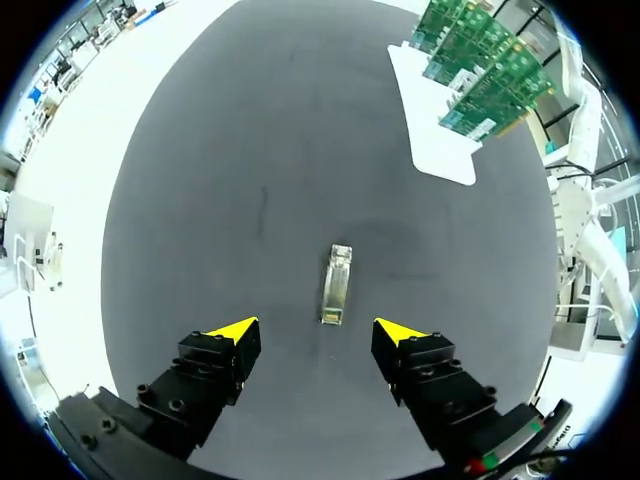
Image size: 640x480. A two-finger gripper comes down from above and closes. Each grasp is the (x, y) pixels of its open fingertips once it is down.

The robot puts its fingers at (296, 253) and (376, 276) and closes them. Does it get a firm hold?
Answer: Yes

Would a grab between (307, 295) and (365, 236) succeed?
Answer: No

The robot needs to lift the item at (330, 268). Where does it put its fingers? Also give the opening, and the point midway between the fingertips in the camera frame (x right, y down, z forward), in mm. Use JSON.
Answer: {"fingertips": [[300, 275], [367, 294]], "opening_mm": 51, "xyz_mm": [9, 30, 150]}

